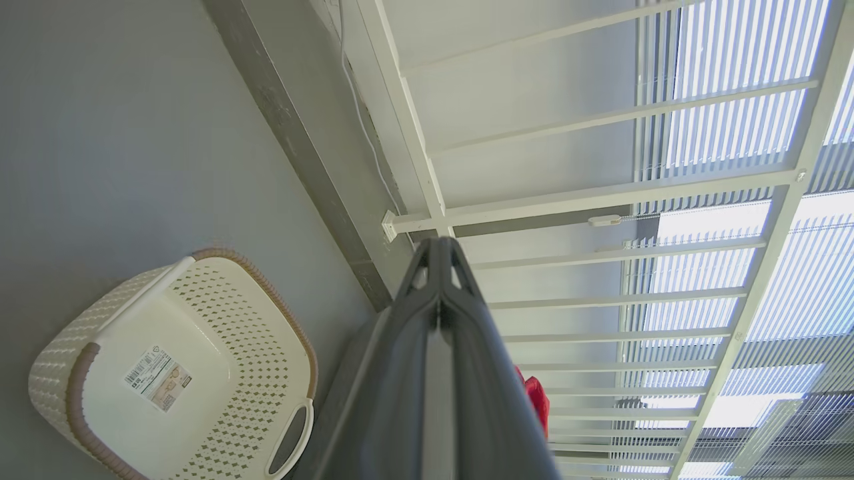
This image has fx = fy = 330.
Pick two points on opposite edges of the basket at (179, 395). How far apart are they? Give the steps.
Physical size ≈ 25.5 cm
Endpoints: (94, 457), (291, 315)
Apparent size = √((291 − 94)² + (457 − 315)²) = 243 px
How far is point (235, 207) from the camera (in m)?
0.575
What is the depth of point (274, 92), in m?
0.631
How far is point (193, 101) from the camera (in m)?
0.518
